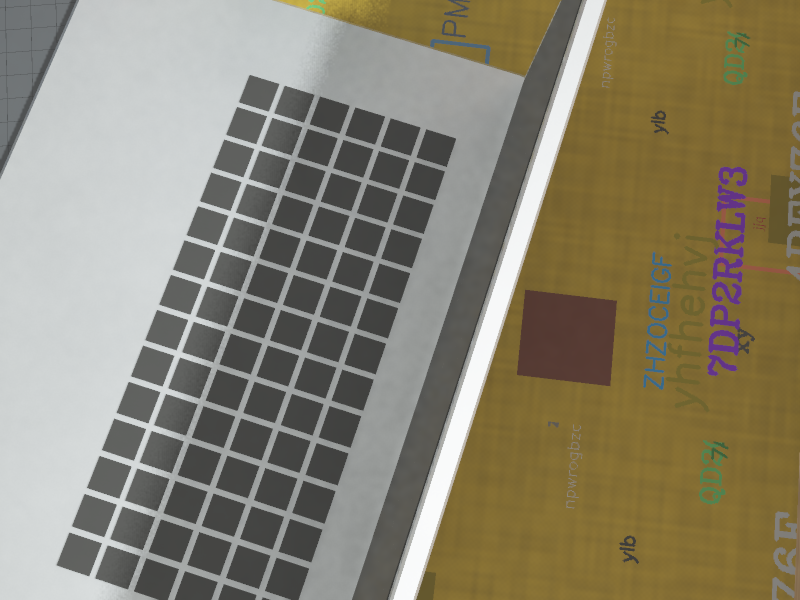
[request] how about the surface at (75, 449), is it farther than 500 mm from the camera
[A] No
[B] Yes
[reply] B
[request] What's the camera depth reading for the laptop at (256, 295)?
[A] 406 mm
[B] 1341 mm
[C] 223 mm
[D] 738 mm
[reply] D
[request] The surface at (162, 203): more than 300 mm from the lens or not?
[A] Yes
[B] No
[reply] A
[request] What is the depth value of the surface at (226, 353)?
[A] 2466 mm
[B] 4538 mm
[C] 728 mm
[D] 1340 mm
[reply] C
